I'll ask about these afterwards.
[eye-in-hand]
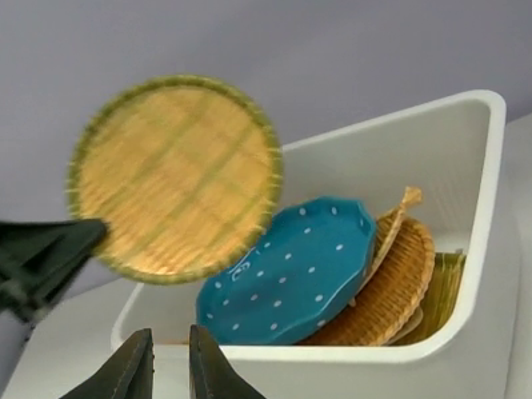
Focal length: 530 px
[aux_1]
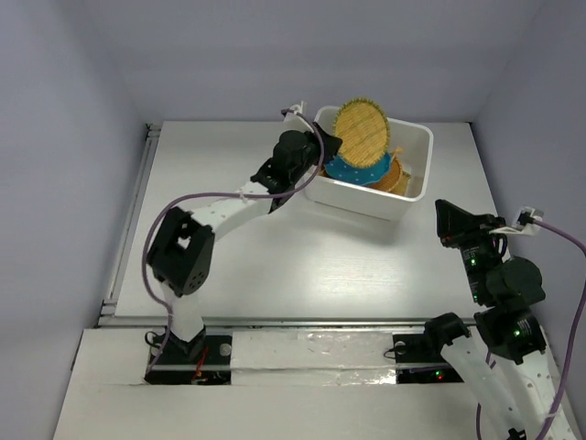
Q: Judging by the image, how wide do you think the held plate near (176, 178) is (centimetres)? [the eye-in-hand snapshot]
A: 14.9
